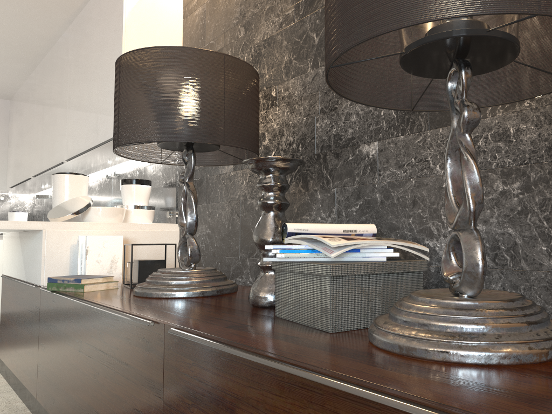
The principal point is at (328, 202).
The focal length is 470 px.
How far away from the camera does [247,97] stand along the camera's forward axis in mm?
1914

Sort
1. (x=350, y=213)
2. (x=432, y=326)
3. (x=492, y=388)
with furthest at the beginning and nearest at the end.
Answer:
(x=350, y=213)
(x=432, y=326)
(x=492, y=388)

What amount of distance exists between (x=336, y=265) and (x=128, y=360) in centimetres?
76

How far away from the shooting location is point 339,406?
29.3 inches

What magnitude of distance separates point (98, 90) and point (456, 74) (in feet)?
8.39

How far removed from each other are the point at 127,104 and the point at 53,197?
1.23 m

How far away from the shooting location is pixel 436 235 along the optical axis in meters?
1.46

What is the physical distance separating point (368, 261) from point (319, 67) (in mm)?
990

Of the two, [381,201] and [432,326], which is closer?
[432,326]

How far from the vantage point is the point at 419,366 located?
0.80 meters

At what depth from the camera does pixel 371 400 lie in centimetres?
67

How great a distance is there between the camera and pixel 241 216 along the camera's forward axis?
230 centimetres

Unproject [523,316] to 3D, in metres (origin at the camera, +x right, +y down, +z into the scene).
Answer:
(0.36, 0.21, 0.88)

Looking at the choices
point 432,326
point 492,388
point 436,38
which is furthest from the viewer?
point 436,38

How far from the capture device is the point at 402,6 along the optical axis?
2.65 feet

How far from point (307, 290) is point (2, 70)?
4668 mm

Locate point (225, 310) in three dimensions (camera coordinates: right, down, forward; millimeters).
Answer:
(-314, 332, 1451)

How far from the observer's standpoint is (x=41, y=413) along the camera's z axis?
233 centimetres

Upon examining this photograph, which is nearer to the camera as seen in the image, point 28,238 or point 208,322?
point 208,322

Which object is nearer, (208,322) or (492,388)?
(492,388)

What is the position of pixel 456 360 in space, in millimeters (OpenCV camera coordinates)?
(220, 273, 815)

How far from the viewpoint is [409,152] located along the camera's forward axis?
1.55 m

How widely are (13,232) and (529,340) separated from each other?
3076 millimetres
